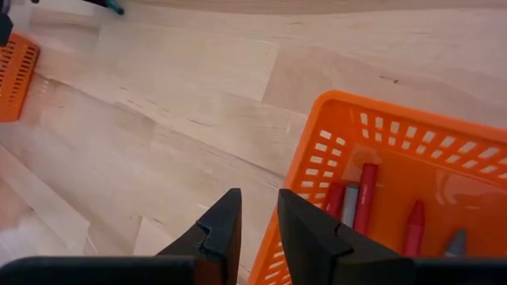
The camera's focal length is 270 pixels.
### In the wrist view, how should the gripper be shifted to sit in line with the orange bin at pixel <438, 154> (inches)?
right: 3.7 inches and up: 0.2 inches

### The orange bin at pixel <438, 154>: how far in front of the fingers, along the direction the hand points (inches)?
1.4 inches

